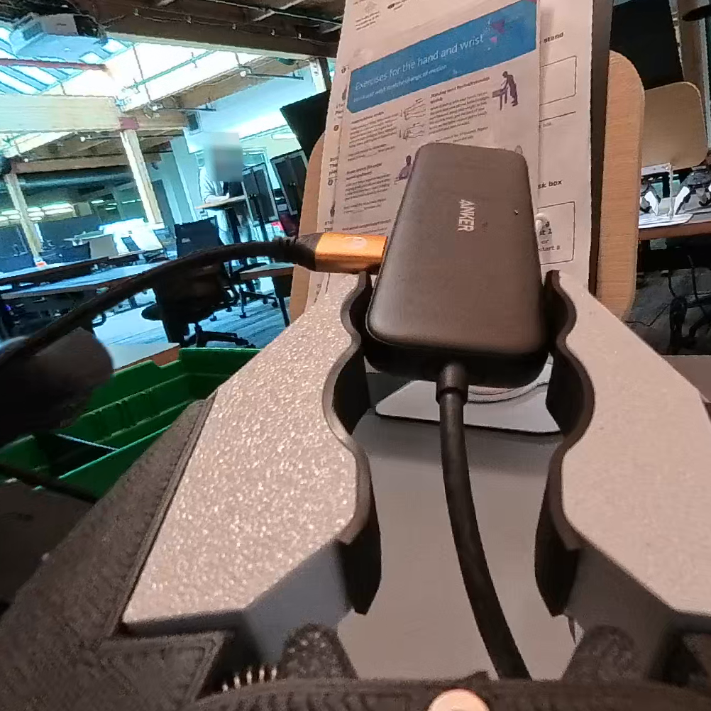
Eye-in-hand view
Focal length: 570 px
- Which sits in front relative to the camera, the sheet stand at (479, 61) or the dark grey hub at (453, 245)?
= dark grey hub
- Need the camera-distance difference: the green bin at (132, 407) minus the orange-collared plug at (349, 249). (Unit: mm)
= 430
- Which has the larger depth value, the surface at (401, 636) or the surface at (320, 543)?
= surface at (401, 636)
- What is the depth value of the surface at (577, 34) in mm?
= 409
- Which would the camera see as farther away: the surface at (584, 351) or the surface at (470, 221)?
= surface at (470, 221)
- How far away from the viewer does the surface at (384, 365) sit in mm?
= 120
- Range to the surface at (293, 452) in mm?
= 86
